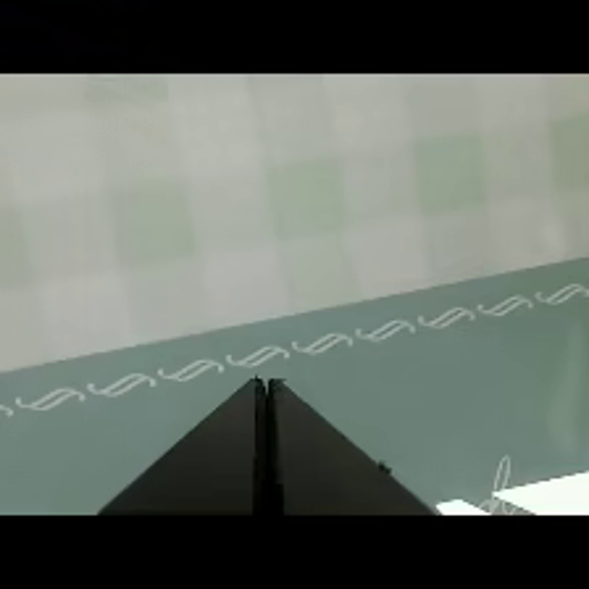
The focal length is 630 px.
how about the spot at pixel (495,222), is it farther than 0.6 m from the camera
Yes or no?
no

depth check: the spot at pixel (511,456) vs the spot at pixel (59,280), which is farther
the spot at pixel (511,456)

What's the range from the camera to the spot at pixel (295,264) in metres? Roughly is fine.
around 0.34 m

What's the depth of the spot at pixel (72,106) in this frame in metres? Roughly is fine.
around 0.31 m

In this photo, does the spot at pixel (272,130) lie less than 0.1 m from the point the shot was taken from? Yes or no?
no

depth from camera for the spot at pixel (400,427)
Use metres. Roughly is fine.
around 0.35 m

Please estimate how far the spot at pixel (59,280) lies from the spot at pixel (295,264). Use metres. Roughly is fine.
around 0.12 m

